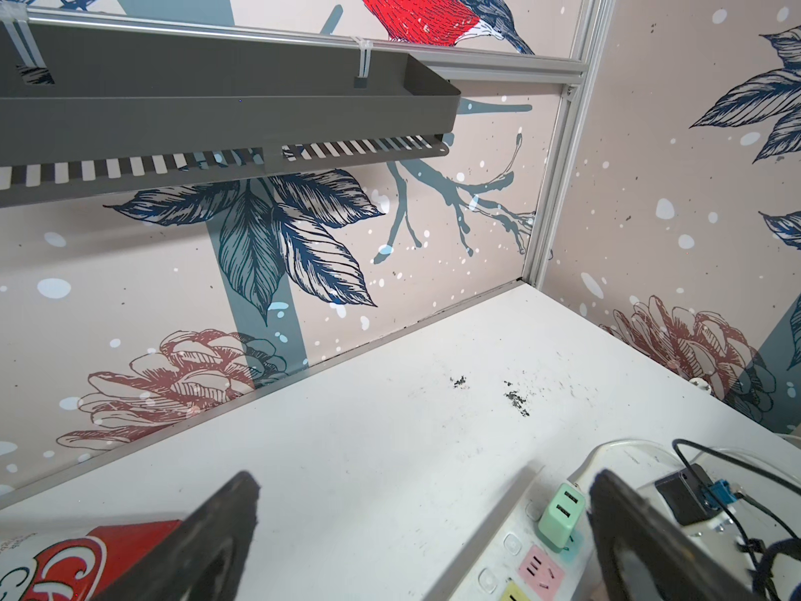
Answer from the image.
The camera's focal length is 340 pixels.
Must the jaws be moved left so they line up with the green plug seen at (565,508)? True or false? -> False
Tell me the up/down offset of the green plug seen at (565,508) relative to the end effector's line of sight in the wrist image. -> 9.1 in down
